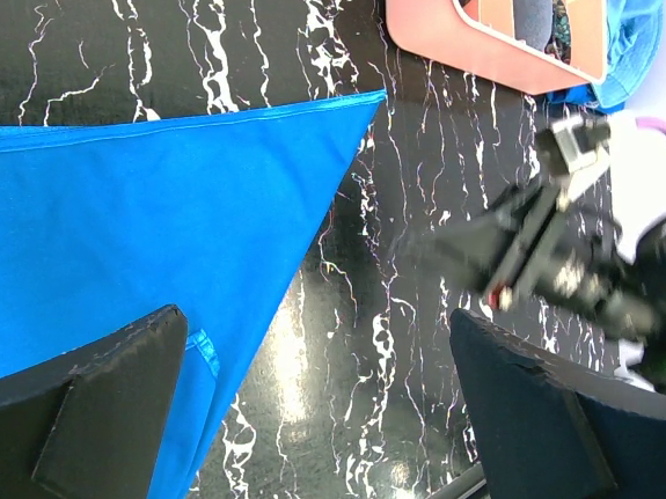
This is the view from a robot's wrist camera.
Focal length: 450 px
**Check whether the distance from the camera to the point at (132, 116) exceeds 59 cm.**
no

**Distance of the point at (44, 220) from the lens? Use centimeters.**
25.3 cm

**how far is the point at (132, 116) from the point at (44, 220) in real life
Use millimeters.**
84 mm

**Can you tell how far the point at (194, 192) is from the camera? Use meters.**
0.309 m

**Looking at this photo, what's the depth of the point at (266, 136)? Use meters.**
0.345 m

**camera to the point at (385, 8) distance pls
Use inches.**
17.0 in

